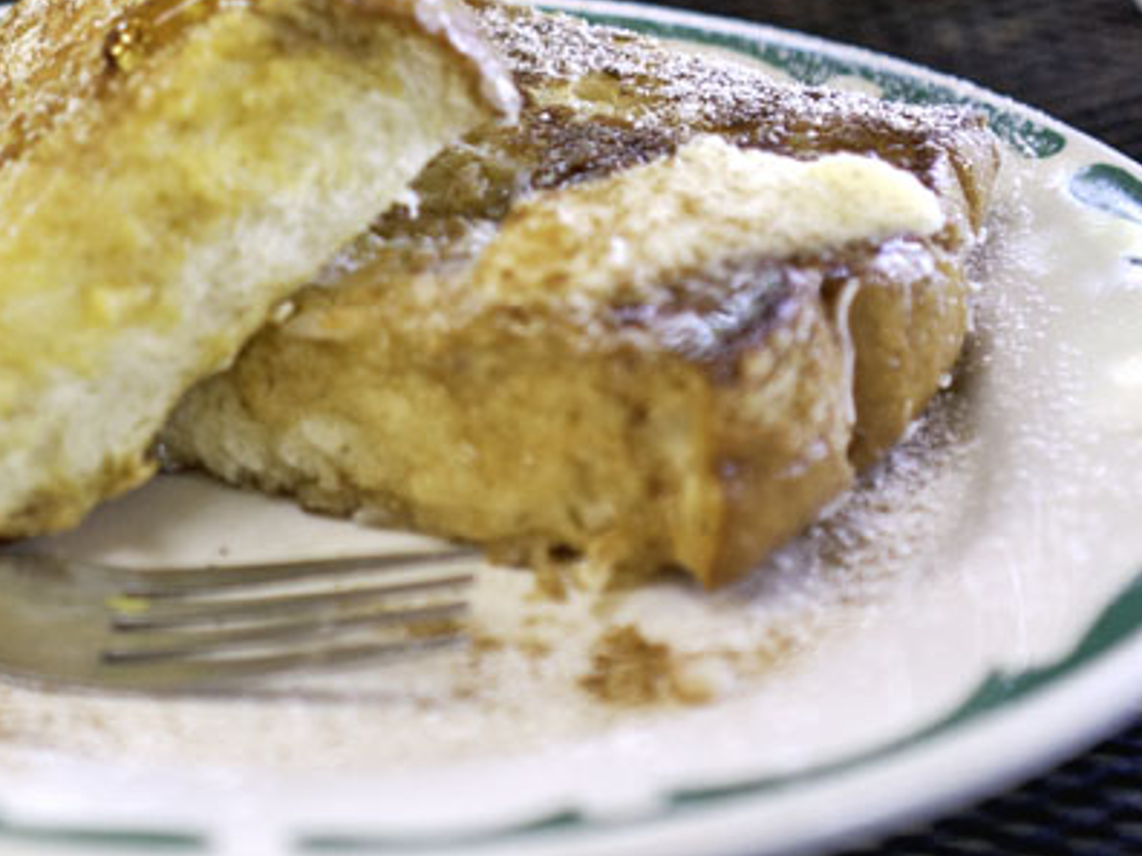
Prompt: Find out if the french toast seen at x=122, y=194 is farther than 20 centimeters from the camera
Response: Yes.

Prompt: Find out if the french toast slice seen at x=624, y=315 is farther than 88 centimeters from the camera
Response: No.

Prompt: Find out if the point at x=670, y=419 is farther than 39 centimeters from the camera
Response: Yes.

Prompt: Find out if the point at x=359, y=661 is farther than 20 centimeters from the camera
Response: Yes.

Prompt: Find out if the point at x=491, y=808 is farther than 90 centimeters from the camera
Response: No.

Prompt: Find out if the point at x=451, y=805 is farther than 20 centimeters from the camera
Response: Yes.

